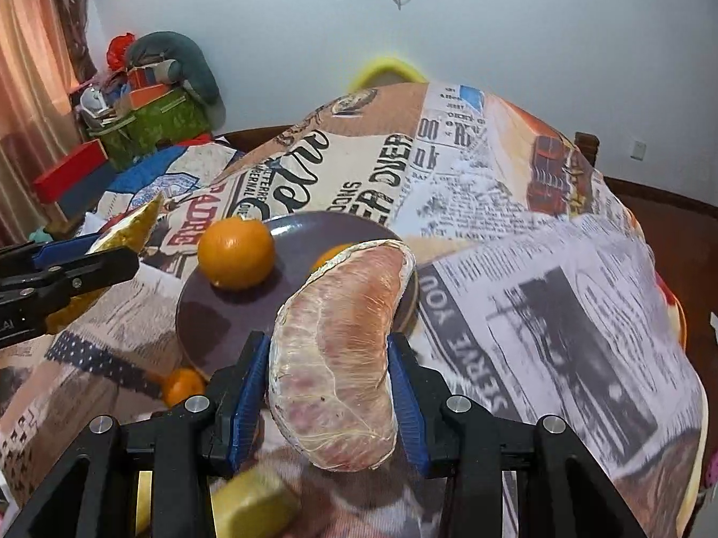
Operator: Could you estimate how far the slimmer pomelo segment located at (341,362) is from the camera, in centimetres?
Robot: 11.1 cm, roughly.
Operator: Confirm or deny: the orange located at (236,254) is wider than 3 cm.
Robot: Yes
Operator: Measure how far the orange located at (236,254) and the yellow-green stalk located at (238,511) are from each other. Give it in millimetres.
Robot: It's about 180 mm.
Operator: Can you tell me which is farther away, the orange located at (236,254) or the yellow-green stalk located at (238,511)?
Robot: The orange is the more distant one.
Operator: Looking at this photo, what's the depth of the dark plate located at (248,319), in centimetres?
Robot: Approximately 25.4 cm.
